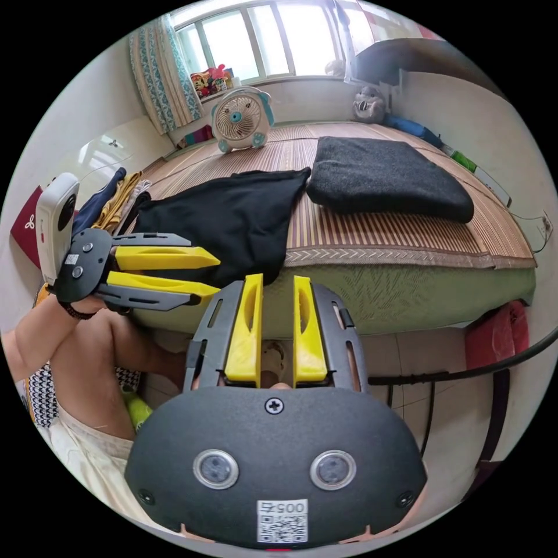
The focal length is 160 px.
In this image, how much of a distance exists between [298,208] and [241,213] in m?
0.110

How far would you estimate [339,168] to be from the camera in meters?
0.269

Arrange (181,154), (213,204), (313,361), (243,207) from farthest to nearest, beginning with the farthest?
1. (181,154)
2. (213,204)
3. (243,207)
4. (313,361)

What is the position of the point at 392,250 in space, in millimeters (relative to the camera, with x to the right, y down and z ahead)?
(162, -45, 201)

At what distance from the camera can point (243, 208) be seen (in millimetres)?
301

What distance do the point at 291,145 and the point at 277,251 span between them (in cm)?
61.8

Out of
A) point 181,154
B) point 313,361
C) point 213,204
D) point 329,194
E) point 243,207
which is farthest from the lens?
point 181,154

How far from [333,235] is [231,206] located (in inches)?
8.91

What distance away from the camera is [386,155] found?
0.295 m

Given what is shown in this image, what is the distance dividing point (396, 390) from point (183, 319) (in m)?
0.804

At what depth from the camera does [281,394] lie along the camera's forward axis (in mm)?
48

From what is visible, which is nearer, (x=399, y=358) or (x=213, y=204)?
(x=213, y=204)

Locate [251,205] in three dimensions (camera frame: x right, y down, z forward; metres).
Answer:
(-0.058, -0.151, 0.297)

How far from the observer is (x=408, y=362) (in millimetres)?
529

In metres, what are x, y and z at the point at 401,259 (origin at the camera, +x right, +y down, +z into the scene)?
(0.170, -0.032, 0.191)

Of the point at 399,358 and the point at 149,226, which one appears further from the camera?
the point at 399,358

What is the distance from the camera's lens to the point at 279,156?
472 millimetres

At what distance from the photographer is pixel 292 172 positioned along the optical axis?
0.341 metres

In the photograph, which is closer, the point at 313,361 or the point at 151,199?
the point at 313,361

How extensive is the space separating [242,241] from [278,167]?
1.053 ft

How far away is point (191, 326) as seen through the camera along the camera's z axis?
32.9cm

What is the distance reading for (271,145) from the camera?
1.931ft

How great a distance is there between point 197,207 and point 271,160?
29.4 centimetres
